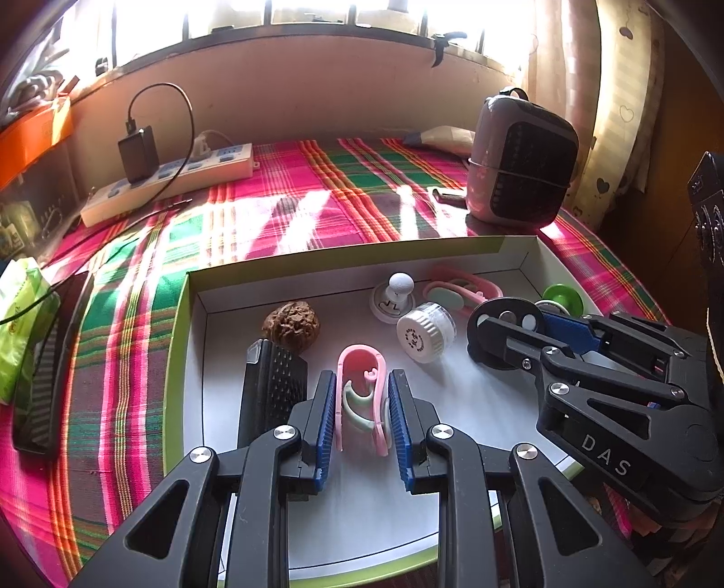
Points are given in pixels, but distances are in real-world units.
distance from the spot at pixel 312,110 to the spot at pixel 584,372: 504 millimeters
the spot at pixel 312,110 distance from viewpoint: 386 millimeters
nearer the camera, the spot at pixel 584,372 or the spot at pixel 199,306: the spot at pixel 584,372
